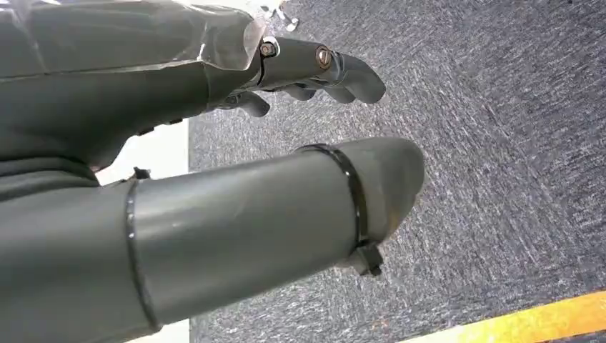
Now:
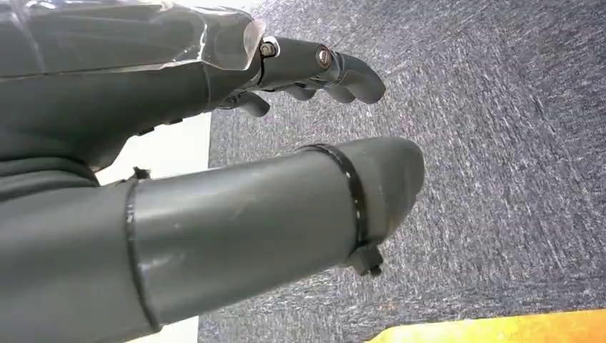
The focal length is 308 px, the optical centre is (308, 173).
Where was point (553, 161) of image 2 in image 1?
[511, 162]
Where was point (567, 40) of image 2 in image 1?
[505, 54]
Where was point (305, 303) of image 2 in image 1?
[298, 333]
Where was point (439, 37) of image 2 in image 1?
[395, 61]
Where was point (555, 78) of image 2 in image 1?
[501, 88]
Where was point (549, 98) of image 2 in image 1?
[499, 106]
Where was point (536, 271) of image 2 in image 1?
[513, 268]
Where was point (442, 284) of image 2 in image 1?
[429, 293]
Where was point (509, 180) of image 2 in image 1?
[476, 184]
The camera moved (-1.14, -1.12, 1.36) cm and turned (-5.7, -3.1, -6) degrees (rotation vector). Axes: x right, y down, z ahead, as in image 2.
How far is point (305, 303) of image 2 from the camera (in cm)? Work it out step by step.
In image 1: (298, 333)
Lens distortion: small
With the camera's turn undone = (298, 333) rotated by (5.7, 3.1, 6) degrees = (300, 295)
Parallax in y = 295 - 303 = -8 px, too small to triangulate
Estimated depth ≈ 69.7 cm
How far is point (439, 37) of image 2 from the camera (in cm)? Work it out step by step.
In image 1: (395, 61)
Lens distortion: small
With the camera's turn undone = (395, 61) rotated by (5.7, 3.1, 6) degrees = (431, 34)
Parallax in x = 431 - 439 = -8 px, too small to triangulate
Estimated depth ≈ 62.3 cm
